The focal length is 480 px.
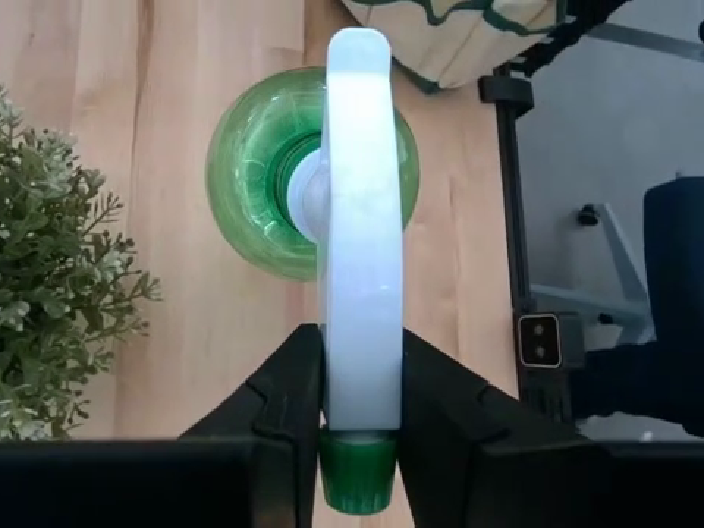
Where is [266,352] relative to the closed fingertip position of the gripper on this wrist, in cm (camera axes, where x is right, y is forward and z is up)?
(-6.8, 25.6, -4.9)

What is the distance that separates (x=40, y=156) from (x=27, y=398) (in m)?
0.103

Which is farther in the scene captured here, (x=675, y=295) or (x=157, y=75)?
(x=675, y=295)

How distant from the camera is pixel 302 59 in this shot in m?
0.425

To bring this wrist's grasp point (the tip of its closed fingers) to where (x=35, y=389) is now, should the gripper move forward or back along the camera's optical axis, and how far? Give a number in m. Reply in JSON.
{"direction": "forward", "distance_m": 0.065}

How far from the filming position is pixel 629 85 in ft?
5.885

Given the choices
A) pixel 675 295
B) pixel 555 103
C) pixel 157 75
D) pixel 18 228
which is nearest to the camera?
pixel 18 228

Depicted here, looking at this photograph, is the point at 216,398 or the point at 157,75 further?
the point at 157,75

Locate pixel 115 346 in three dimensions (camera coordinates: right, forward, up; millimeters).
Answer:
(-172, 329, -60)

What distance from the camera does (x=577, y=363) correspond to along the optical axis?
0.396 meters

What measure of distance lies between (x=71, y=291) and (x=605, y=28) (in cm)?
211.0

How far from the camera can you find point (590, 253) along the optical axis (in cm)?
158.5

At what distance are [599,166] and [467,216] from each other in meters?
1.441

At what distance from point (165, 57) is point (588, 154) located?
1.602m

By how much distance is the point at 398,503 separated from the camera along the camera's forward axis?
379 mm

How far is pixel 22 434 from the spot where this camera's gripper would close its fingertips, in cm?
13.5

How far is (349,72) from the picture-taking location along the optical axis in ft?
0.328

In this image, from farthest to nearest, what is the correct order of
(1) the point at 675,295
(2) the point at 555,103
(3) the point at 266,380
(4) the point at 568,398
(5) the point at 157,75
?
1. (2) the point at 555,103
2. (1) the point at 675,295
3. (4) the point at 568,398
4. (5) the point at 157,75
5. (3) the point at 266,380

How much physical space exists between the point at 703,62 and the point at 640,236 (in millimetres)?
838

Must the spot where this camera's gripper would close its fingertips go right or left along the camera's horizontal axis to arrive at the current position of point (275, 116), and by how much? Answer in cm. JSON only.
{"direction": "left", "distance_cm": 2.8}

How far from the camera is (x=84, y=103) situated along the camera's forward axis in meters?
0.354

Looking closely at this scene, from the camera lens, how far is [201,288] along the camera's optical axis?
0.358 metres

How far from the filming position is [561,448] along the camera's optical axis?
0.043 m

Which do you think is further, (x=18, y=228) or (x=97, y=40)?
(x=97, y=40)

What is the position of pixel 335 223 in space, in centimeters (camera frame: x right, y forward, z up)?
(-0.3, 9.1, 0.8)

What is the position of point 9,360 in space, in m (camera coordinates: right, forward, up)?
(-0.132, 0.170, -0.037)

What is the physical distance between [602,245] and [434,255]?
138.5cm
